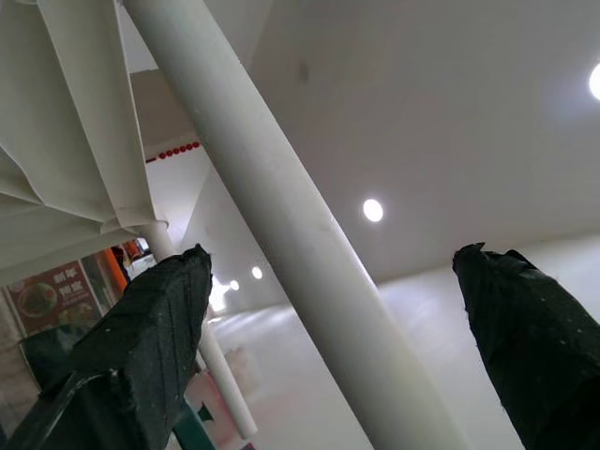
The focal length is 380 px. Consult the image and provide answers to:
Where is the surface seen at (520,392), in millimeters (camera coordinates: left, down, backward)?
(-43, 33, -73)

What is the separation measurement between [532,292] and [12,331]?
3.702 feet

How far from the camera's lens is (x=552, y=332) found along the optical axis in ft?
0.214

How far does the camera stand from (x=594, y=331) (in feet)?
0.215

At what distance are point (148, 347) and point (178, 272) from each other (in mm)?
23

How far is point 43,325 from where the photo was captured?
91.9 centimetres

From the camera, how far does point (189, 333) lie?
0.291 ft

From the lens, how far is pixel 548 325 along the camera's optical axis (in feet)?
0.218

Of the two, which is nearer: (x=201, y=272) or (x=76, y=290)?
(x=201, y=272)

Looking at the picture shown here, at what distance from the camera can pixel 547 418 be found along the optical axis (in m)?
0.067

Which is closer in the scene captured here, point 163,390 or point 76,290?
point 163,390

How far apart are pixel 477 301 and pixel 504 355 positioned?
15mm

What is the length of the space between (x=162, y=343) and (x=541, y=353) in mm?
69

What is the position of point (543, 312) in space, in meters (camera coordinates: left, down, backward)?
(-0.045, 0.017, -0.069)

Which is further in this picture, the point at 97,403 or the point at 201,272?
the point at 201,272

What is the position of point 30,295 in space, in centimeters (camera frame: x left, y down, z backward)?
(66.6, 18.6, -93.3)

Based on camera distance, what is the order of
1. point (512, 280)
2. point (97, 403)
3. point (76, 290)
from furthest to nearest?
point (76, 290) > point (512, 280) > point (97, 403)

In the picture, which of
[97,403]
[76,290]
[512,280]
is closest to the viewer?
[97,403]

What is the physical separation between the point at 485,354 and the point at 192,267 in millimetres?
72

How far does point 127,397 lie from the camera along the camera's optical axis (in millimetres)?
61

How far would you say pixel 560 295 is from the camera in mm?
74

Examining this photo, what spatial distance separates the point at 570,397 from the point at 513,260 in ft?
0.105

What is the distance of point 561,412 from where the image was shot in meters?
0.064
